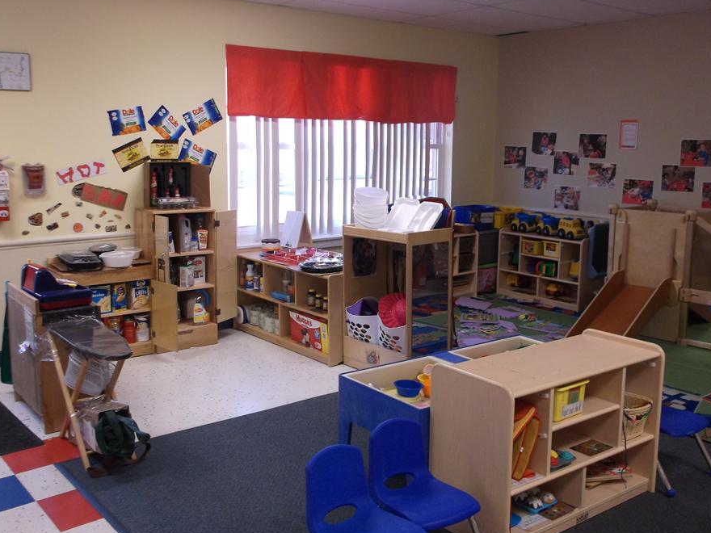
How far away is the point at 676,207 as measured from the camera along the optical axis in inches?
278

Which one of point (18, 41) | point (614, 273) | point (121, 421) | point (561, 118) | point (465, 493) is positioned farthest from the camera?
point (561, 118)

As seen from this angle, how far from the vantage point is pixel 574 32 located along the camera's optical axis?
7767 mm

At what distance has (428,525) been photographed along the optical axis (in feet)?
9.08

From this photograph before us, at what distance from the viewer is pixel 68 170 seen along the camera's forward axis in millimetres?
5638

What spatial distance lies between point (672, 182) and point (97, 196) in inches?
208

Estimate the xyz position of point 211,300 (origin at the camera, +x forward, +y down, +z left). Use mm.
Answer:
(6204, 283, 1217)

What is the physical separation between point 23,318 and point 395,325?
7.94 feet

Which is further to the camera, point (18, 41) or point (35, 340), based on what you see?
point (18, 41)

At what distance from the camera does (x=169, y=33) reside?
602 centimetres

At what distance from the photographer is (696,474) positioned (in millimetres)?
3895

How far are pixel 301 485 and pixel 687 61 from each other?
559 centimetres

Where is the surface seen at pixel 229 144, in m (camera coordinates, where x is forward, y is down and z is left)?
(6.53, -1.08, 1.11)

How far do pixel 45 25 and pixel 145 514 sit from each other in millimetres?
3733

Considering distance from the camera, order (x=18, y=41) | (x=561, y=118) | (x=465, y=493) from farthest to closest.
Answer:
1. (x=561, y=118)
2. (x=18, y=41)
3. (x=465, y=493)

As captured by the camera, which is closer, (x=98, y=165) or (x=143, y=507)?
(x=143, y=507)

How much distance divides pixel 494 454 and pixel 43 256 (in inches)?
159

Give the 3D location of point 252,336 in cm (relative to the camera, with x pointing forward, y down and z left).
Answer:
(647, 62, 91)

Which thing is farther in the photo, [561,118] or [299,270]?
[561,118]

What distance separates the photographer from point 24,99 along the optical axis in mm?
5364

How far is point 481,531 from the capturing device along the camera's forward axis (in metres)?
3.15

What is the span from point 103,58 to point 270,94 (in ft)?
4.95

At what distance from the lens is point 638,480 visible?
146 inches
